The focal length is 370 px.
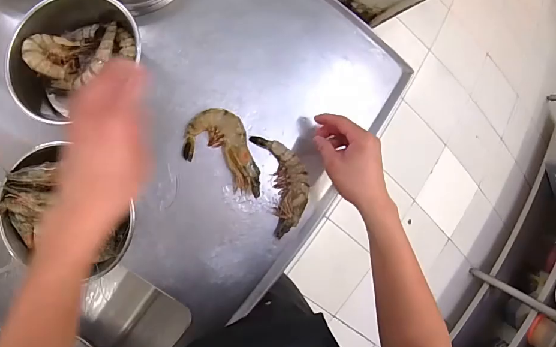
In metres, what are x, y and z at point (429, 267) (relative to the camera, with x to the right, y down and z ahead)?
(0.752, 0.414, 1.654)

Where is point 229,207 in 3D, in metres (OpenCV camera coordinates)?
(-0.065, 0.046, 0.500)

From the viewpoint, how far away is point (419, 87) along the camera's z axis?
5.016ft

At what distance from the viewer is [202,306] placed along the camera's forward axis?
50.1 cm

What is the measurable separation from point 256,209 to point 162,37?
268mm

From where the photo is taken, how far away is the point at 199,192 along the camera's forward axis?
48.8cm

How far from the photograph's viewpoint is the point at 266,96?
0.508 meters

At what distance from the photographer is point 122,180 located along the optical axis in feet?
0.844

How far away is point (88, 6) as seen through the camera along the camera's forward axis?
0.388m

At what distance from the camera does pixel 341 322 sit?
4.596 feet

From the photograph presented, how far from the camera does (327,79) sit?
1.733 feet

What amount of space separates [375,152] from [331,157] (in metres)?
0.054

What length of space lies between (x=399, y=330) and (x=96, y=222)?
34.5 centimetres

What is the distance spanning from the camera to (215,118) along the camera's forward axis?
1.553ft

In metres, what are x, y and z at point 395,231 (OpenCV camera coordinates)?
(0.138, 0.062, 0.412)
